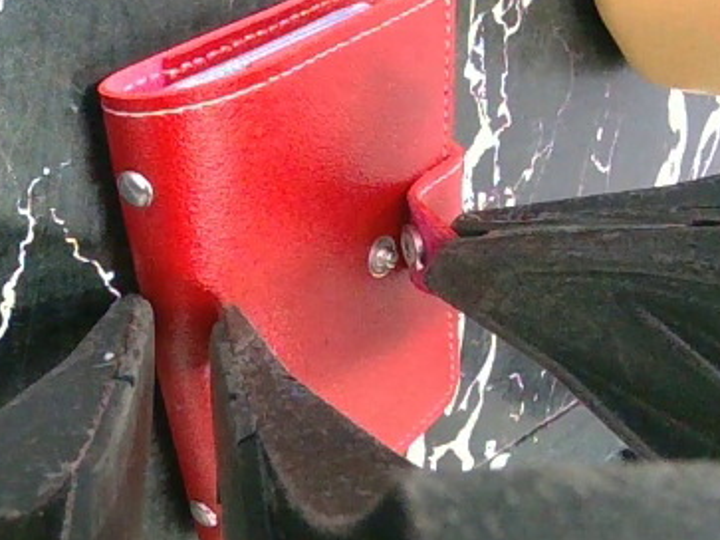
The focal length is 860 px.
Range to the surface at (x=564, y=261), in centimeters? Roughly 15.1cm.
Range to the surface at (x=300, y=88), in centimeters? Roughly 14.1cm.
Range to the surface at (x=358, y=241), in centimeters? Roughly 16.8cm.
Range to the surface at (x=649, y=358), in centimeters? Roughly 15.5cm.
